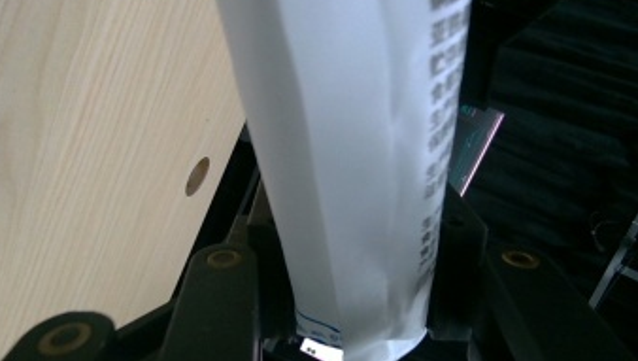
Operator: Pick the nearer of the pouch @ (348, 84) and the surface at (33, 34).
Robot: the pouch @ (348, 84)
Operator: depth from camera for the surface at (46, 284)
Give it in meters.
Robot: 0.287 meters
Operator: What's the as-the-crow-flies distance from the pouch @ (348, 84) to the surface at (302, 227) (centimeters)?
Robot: 2.5 centimeters
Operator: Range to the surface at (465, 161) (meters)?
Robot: 1.268 meters
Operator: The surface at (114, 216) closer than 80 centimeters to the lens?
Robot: yes
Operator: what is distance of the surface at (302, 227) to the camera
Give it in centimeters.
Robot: 6.6 centimeters
